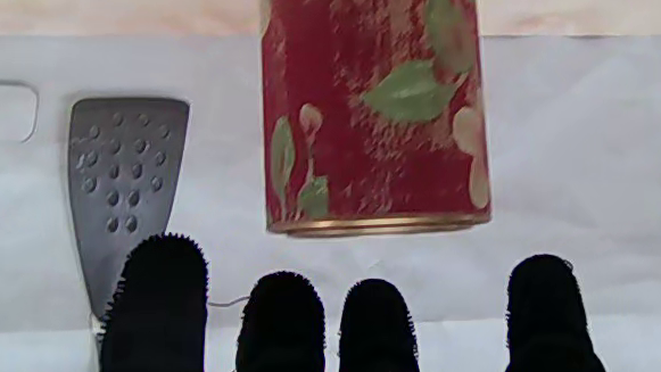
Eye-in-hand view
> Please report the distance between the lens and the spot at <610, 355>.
Approximately 48.0 cm.
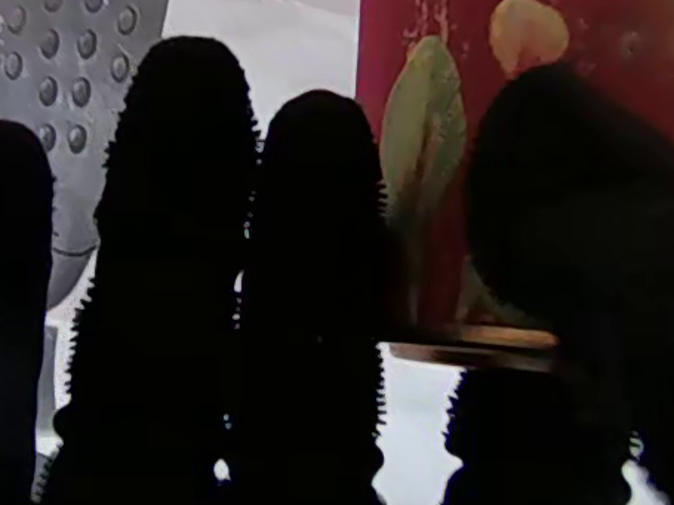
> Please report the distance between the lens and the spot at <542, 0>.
Approximately 10.9 cm.
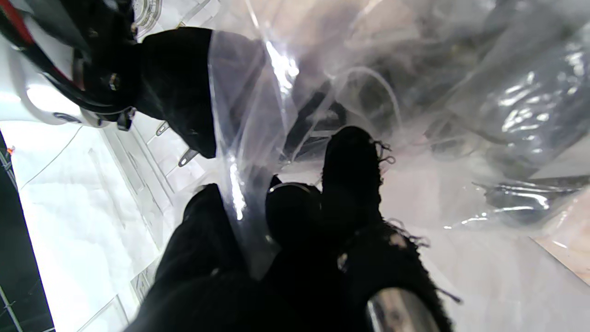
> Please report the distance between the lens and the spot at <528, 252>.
Approximately 42.9 cm.
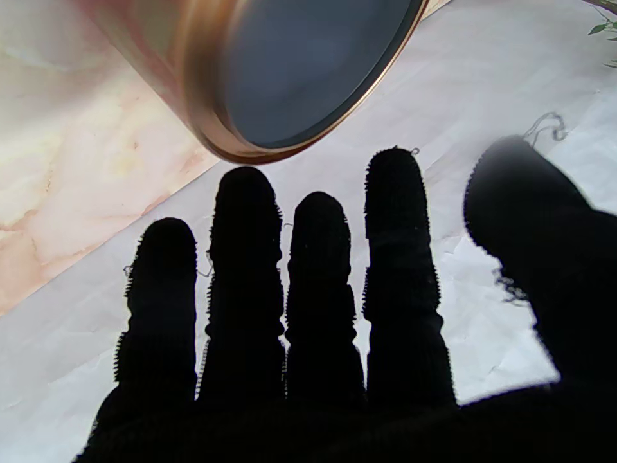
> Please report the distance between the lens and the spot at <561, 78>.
Approximately 43.6 cm.
